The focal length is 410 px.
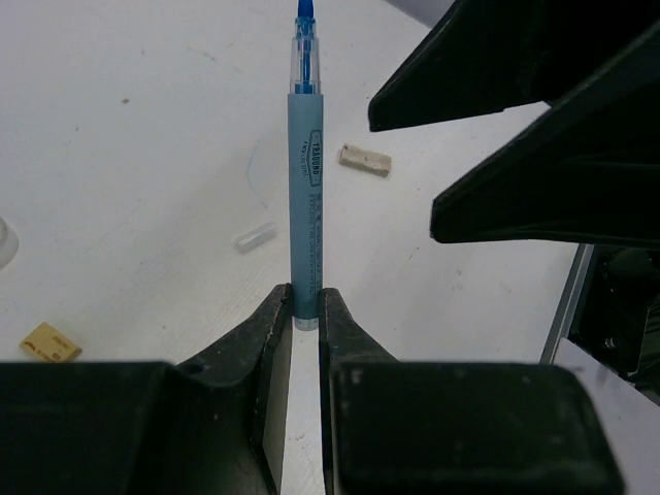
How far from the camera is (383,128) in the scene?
0.165 metres

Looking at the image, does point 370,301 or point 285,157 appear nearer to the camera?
point 370,301

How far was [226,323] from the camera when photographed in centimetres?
33.2

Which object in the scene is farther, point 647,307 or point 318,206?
point 647,307

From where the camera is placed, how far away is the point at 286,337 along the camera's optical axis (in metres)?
0.119

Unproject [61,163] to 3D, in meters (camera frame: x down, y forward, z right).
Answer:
(-0.079, 0.359, -0.234)

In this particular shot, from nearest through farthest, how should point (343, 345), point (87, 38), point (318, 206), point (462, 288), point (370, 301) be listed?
point (343, 345), point (318, 206), point (370, 301), point (462, 288), point (87, 38)

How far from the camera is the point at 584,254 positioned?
0.450 m

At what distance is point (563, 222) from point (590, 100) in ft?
0.112

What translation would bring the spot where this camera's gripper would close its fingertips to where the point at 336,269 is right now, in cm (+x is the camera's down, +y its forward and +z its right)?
(0.0, 22.6, 1.9)

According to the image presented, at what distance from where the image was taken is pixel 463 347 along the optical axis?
37.2cm

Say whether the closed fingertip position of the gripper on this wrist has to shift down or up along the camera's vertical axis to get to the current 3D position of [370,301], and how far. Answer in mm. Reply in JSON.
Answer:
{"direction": "down", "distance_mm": 29}

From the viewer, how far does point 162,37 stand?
453mm

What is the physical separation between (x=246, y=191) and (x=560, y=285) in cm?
34.2

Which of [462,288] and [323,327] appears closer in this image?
[323,327]

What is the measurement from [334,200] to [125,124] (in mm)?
218

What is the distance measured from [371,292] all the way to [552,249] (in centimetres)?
22.7

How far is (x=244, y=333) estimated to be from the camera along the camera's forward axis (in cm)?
9.9

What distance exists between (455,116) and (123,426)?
0.547 feet

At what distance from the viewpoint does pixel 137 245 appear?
34.3cm

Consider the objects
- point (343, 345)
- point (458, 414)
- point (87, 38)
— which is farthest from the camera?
point (87, 38)

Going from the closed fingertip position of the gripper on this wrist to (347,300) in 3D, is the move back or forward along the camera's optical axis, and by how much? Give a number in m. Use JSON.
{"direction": "forward", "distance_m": 0.216}

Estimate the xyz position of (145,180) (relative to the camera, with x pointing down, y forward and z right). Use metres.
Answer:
(-0.065, 0.370, -0.162)

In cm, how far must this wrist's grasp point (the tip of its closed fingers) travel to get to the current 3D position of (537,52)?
12.8

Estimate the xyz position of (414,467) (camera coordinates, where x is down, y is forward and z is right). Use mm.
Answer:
(16, 29, 7)

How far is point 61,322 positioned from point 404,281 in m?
0.290

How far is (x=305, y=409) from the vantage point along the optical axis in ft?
1.040
